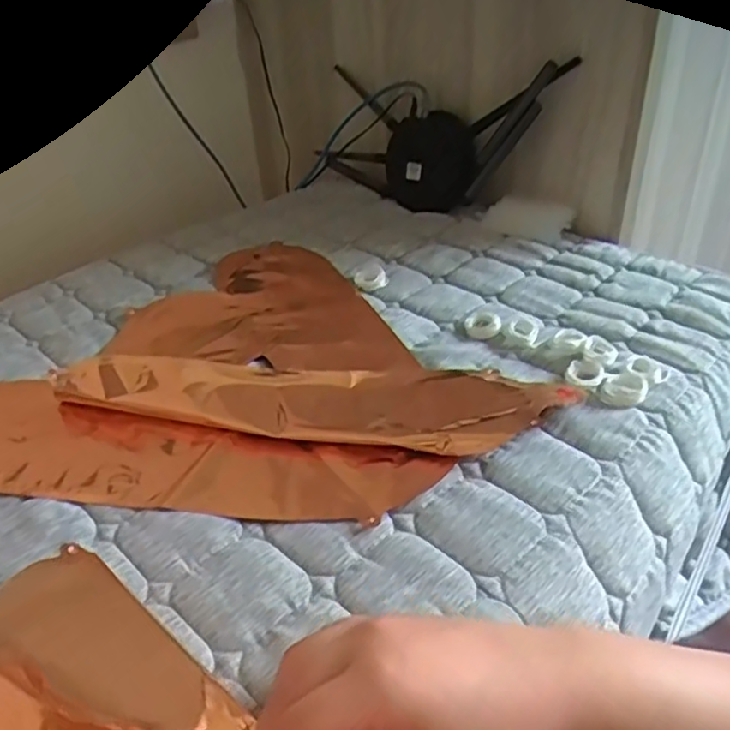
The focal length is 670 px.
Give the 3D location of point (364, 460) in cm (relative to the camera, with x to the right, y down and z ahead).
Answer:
(0.0, 6.6, 45.8)

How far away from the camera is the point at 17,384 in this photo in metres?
0.55

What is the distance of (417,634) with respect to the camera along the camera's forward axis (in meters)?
0.29

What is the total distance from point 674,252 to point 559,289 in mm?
378

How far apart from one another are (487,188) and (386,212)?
12.0 cm

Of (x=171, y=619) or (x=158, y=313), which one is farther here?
(x=158, y=313)

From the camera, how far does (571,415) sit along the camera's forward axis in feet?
1.55

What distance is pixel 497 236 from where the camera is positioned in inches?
27.84

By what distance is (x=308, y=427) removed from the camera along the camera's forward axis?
0.48 m

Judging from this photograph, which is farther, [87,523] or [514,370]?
[514,370]

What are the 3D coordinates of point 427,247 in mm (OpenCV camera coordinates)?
(66, -123, 695)

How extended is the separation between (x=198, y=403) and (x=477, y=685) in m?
0.29

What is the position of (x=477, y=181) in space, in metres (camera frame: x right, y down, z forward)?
(0.122, -0.199, 0.724)

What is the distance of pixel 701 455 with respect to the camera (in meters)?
0.49

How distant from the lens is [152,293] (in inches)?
25.90

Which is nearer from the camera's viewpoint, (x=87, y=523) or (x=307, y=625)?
(x=307, y=625)

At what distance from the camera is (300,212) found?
0.79m

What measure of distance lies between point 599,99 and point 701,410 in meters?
0.32

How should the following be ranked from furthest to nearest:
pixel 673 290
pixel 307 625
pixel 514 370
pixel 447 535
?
pixel 673 290, pixel 514 370, pixel 447 535, pixel 307 625

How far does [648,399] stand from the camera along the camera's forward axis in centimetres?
48.5

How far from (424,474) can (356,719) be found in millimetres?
207

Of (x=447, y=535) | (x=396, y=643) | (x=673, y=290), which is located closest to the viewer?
(x=396, y=643)

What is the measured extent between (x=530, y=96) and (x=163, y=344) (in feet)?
1.41
